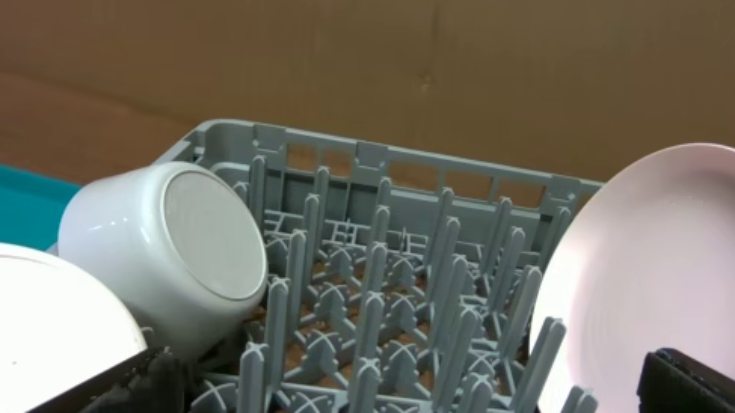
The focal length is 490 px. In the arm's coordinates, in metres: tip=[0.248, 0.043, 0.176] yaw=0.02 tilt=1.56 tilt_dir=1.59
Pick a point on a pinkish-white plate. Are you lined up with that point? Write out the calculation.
Pinkish-white plate: at (681, 270)
Going straight down, the gripper lands: below the picture
Gap right in the picture: about 0.171 m
Gap up in the picture: about 0.168 m
Picture right, in the arm's axes = (cos(yaw), sin(yaw)) = (cos(0.02), sin(0.02)) = (1.000, 0.020)
Picture up, in the arm's axes = (-sin(yaw), cos(yaw)) = (-0.020, 1.000)
Move = gap right * picture right + gap up * picture up = 0.171 * (1.000, 0.020) + 0.168 * (-0.020, 1.000) = (0.168, 0.171) m
Target = tip + move = (0.248, 0.043) + (0.168, 0.171) = (0.416, 0.214) m
Length of the move = sqrt(0.168^2 + 0.171^2) = 0.240 m
Lined up (within 0.02 m)? 0.240 >= 0.02, so no
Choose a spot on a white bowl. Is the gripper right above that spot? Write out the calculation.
White bowl: at (159, 228)
Going straight down, the gripper lands: below the picture
Gap right in the picture: about -0.112 m
Gap up in the picture: about 0.136 m
Picture right, in the arm's axes = (cos(yaw), sin(yaw)) = (cos(0.02), sin(0.02)) = (1.000, 0.020)
Picture up, in the arm's axes = (-sin(yaw), cos(yaw)) = (-0.020, 1.000)
Move = gap right * picture right + gap up * picture up = -0.112 * (1.000, 0.020) + 0.136 * (-0.020, 1.000) = (-0.115, 0.134) m
Target = tip + move = (0.248, 0.043) + (-0.115, 0.134) = (0.133, 0.177) m
Length of the move = sqrt((-0.115)^2 + 0.134^2) = 0.177 m
Lined up (within 0.02 m)? 0.177 >= 0.02, so no
